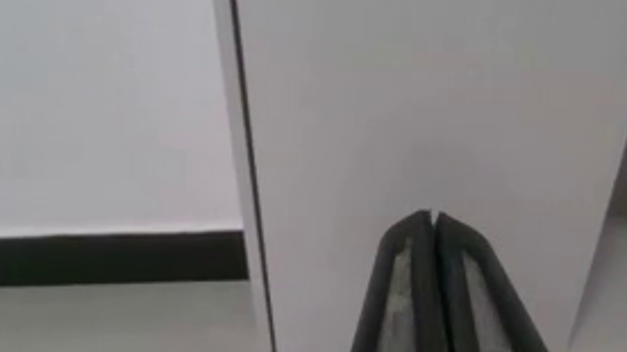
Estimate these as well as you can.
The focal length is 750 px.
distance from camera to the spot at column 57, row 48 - 79.6cm
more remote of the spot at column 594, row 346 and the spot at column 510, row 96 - The spot at column 594, row 346
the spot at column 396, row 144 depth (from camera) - 50.4cm
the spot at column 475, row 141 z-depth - 50.6cm
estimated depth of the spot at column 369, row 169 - 51.6cm
